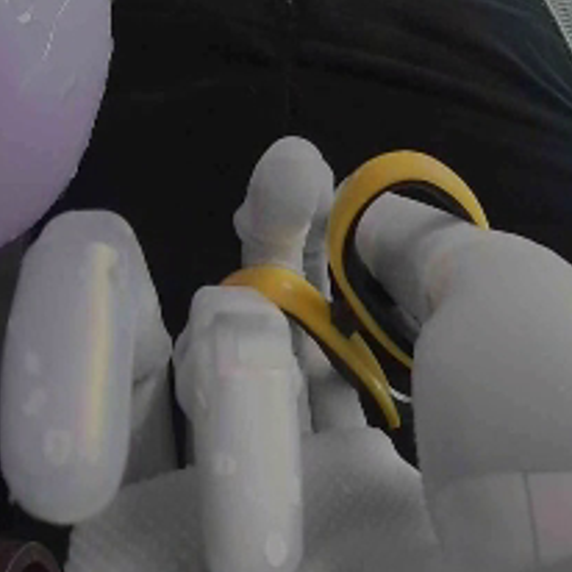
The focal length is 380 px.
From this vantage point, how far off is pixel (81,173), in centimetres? Roughly 73.0 cm from the viewpoint.
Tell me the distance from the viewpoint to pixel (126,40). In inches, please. Roughly 34.0 in.
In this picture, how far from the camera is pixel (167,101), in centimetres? I'd estimate 81.4 cm.
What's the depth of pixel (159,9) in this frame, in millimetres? The depth is 916 mm.
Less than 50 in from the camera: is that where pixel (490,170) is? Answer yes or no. Yes.
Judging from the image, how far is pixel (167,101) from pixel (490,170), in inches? Best guess: 33.5 in.
